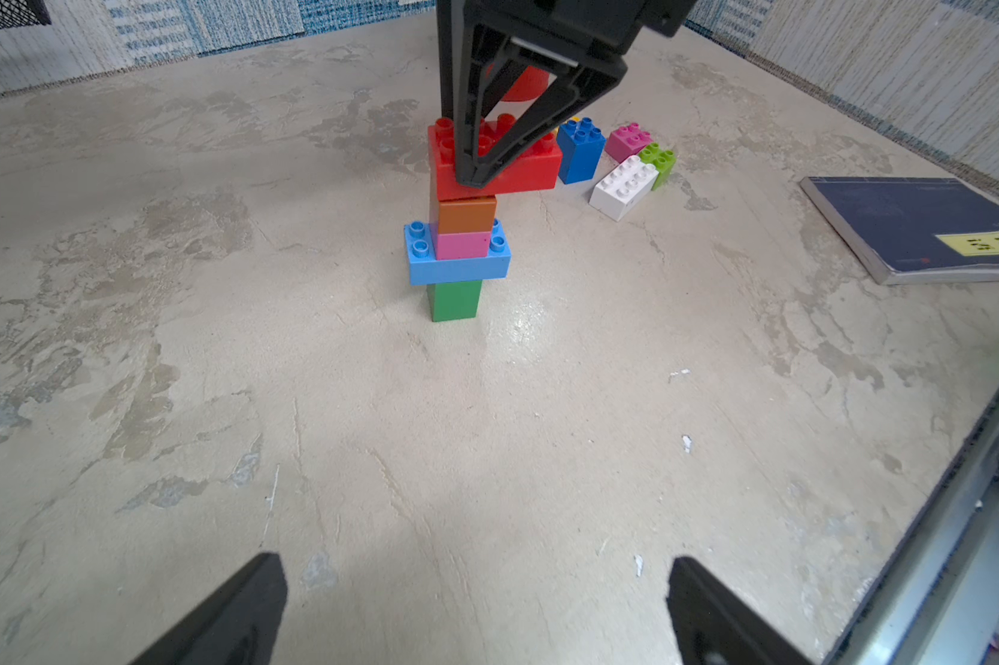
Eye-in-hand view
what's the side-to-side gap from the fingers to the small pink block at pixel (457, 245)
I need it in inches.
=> About 0.6 in left, I think.
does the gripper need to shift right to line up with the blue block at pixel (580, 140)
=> yes
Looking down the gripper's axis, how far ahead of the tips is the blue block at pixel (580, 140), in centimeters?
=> 32.9 cm ahead.
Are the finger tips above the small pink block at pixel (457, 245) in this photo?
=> No.
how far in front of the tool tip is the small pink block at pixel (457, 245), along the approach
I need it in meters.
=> 0.166 m.
